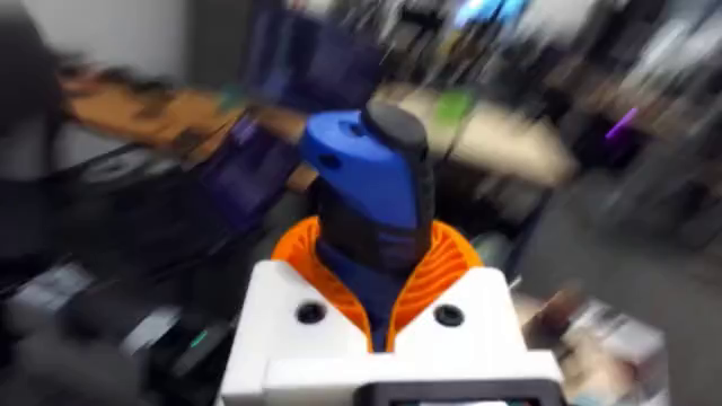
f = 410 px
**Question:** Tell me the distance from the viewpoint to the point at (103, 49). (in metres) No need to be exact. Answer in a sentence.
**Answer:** The distance between the camera and the point at (103, 49) comes out to 2.0m.

